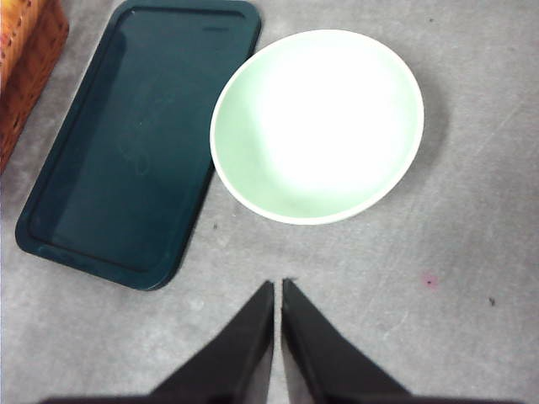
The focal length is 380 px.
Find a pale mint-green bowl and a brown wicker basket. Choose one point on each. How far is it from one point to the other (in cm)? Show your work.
Pale mint-green bowl: at (317, 121), depth ~ 30.9 cm
Brown wicker basket: at (32, 44), depth ~ 35.7 cm
Difference in the image plane ~ 27.4 cm
Depth difference = 35.7 - 30.9 = 4.8 cm
Total distance = sqrt(difference in the image plane**2 + depth difference**2) = sqrt(27.4**2 + 4.8**2) = 27.8 cm
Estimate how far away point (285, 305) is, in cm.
10.4
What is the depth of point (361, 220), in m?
0.274
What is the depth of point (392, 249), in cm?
26.2
